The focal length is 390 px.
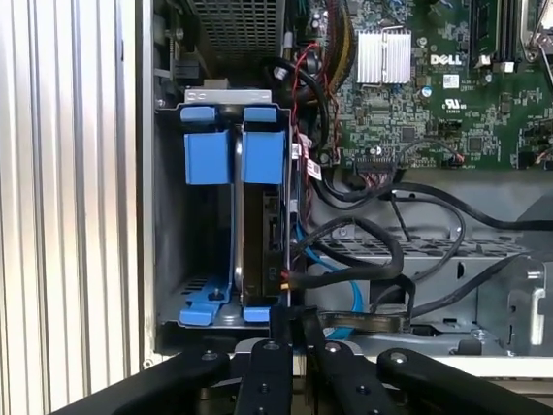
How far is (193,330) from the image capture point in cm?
19.8

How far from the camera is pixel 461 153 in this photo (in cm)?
33.4

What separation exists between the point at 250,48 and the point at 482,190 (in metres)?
0.237

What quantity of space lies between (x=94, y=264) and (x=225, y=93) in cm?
23.4

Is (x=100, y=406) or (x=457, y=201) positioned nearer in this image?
(x=100, y=406)

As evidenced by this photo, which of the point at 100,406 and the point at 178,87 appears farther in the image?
the point at 178,87

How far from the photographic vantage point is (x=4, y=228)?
0.340 metres

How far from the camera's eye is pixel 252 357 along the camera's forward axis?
4.10 inches

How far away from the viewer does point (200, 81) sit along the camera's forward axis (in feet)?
0.711

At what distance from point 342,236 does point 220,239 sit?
10.5cm

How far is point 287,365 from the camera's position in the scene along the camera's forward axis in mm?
100

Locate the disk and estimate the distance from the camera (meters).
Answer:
(266,237), 0.202 meters

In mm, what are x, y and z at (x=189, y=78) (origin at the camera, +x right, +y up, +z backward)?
(-47, 71, -207)

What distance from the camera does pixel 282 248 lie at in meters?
0.201

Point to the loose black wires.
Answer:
[396,259]

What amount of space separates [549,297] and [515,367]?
4.2 cm

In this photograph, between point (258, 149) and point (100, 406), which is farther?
point (258, 149)

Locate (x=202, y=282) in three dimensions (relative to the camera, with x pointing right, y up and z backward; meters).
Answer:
(-0.053, -0.053, -0.271)

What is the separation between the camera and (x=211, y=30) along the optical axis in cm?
24.0
